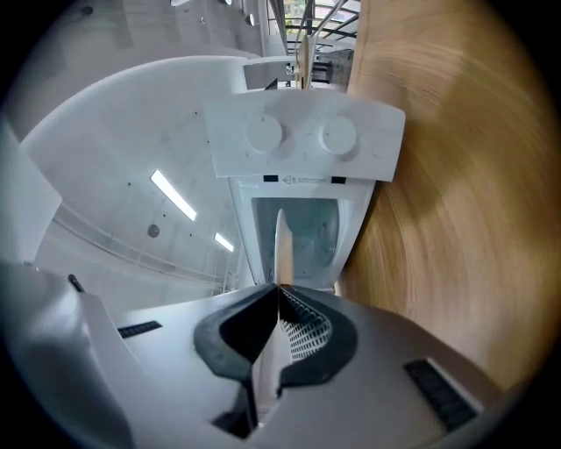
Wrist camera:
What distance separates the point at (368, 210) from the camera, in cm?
22.9 cm
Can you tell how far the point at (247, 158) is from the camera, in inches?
5.8 in
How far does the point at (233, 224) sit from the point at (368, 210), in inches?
240.1 in
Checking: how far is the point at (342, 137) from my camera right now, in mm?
117 mm
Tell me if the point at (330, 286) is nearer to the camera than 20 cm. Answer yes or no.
no
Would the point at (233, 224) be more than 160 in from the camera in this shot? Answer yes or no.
yes
